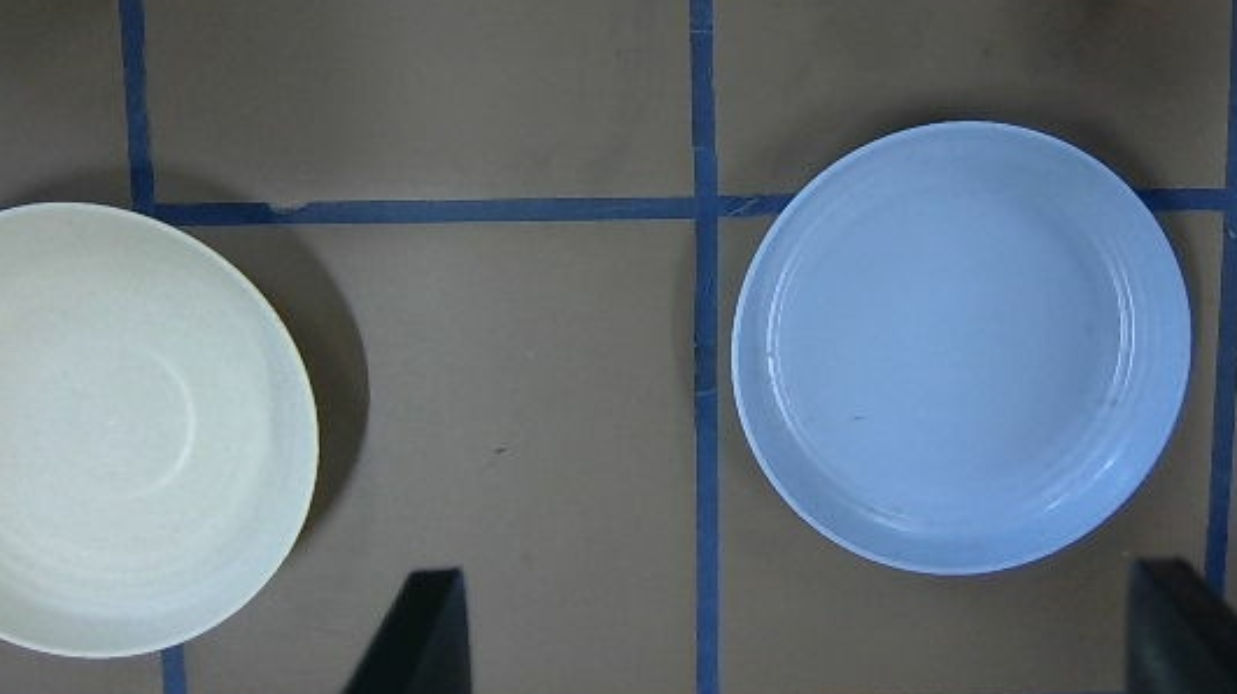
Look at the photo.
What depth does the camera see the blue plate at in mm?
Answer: Close to 494mm.
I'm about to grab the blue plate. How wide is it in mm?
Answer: Around 203mm, I'd say.
